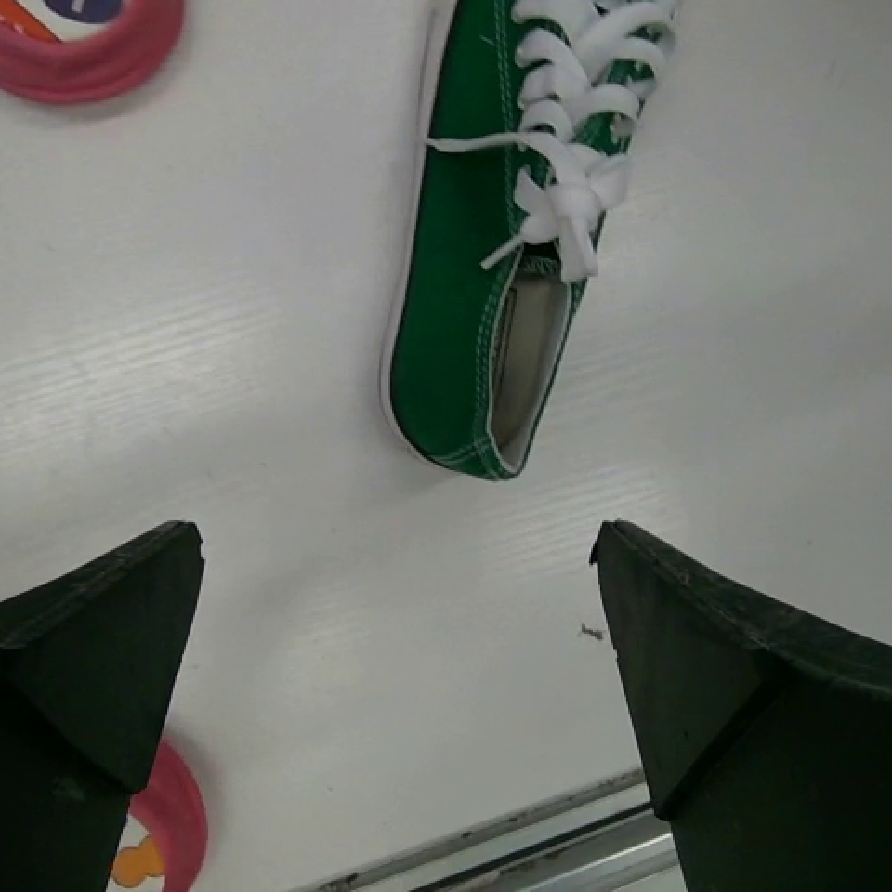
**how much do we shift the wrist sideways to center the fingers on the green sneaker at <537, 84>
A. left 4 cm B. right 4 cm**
B. right 4 cm

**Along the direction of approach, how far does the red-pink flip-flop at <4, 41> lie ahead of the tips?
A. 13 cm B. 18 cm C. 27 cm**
B. 18 cm

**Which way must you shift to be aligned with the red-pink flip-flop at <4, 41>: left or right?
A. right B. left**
B. left

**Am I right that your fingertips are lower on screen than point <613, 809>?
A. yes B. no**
B. no

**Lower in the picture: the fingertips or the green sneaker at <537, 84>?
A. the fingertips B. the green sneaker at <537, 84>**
A. the fingertips

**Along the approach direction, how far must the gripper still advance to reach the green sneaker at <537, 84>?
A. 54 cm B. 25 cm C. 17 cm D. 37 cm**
C. 17 cm

